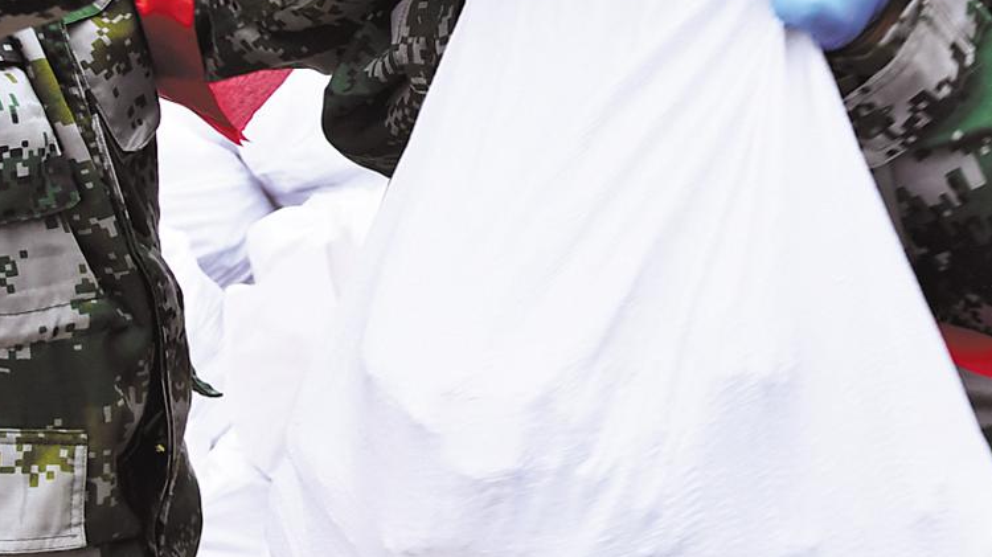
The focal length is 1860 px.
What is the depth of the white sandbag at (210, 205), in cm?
391.4
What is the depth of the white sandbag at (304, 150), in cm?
400.0
